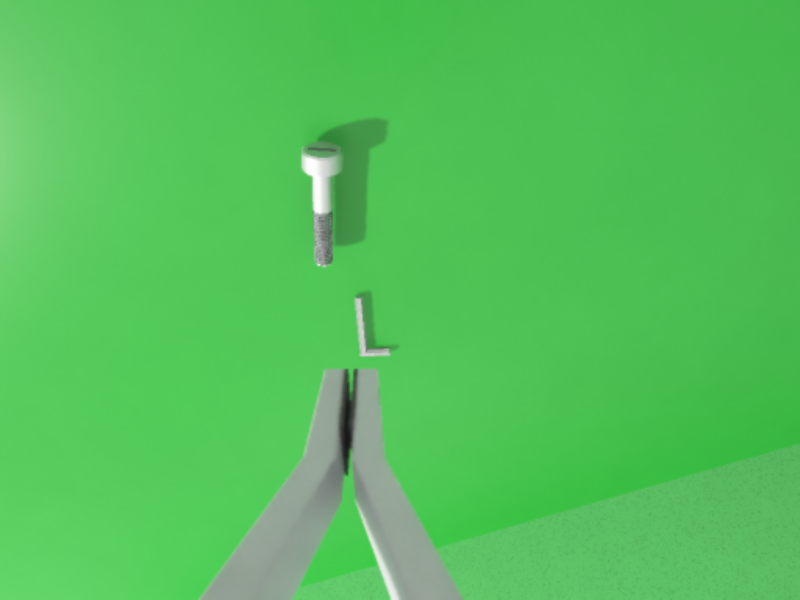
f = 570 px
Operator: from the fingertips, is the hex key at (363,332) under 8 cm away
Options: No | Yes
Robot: No
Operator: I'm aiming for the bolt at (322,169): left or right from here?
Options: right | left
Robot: left
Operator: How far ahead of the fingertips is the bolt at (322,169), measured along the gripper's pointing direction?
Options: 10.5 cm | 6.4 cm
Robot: 10.5 cm
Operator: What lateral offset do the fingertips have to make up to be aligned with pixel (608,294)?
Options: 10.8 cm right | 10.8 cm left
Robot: 10.8 cm right
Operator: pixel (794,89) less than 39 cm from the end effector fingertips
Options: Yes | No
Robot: Yes
